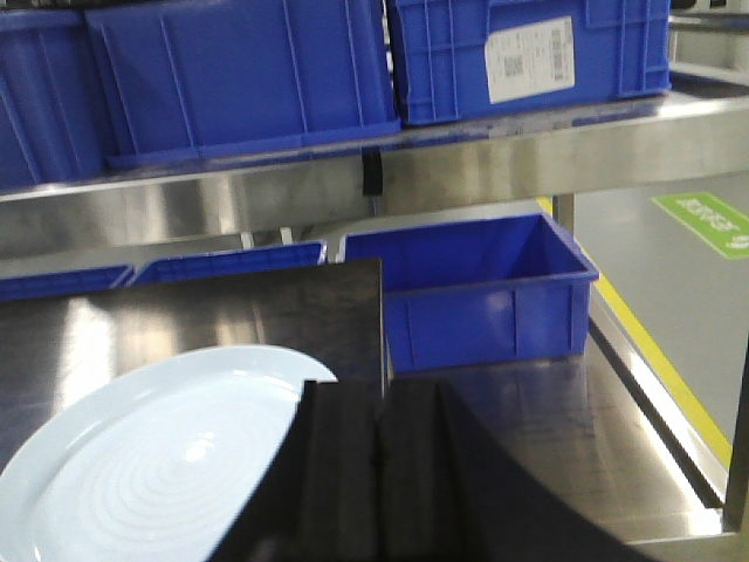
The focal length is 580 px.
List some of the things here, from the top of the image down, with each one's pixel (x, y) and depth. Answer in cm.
- blue plastic crate: [454, 60]; 69.3 cm
- blue plastic crate: [183, 79]; 68.5 cm
- blue plastic crate: [54, 124]; 61.1 cm
- blue plastic crate: [493, 290]; 106.7 cm
- white oval plate: [157, 463]; 33.3 cm

